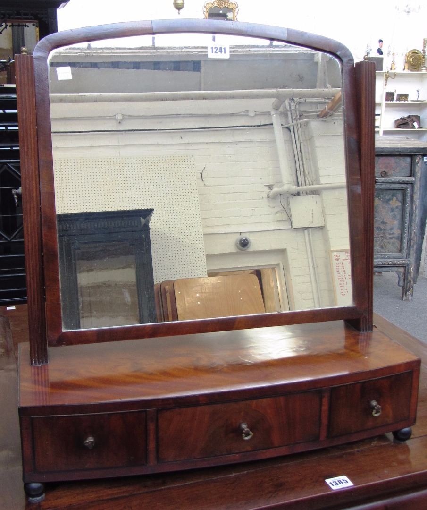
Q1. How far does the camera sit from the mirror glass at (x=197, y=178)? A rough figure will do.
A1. About 106 cm

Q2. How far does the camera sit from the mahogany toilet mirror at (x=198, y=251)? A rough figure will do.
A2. About 106 cm

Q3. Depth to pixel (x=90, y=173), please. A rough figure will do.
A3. About 103 cm

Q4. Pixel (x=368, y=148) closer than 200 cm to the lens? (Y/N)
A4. Y

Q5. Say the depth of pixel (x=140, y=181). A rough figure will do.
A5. About 104 cm

